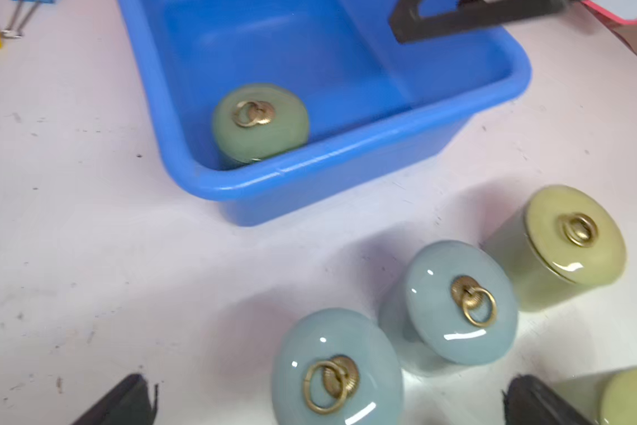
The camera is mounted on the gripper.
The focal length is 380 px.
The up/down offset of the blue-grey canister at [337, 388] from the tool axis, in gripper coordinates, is 0.102 meters down.
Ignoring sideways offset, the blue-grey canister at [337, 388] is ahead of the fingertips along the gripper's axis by 0.076 meters.
